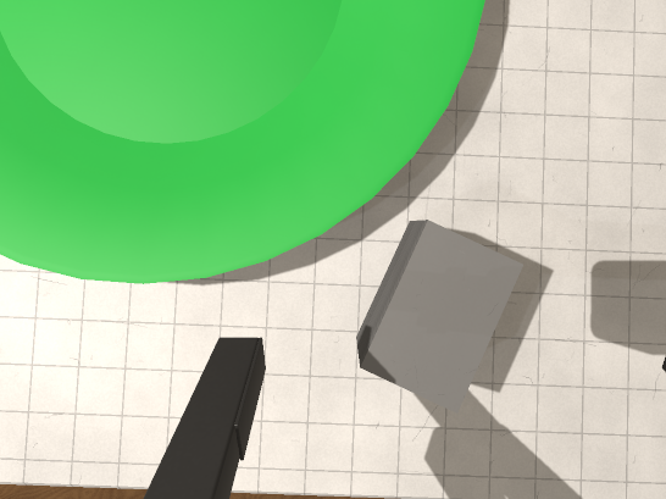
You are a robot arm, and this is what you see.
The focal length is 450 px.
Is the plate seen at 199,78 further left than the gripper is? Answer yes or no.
yes

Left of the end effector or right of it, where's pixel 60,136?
left

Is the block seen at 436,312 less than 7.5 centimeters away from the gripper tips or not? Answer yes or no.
yes

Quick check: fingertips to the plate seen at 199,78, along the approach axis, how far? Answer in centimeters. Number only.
9.3

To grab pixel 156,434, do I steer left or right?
left

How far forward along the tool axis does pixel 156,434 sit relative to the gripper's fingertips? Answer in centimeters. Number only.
3.7

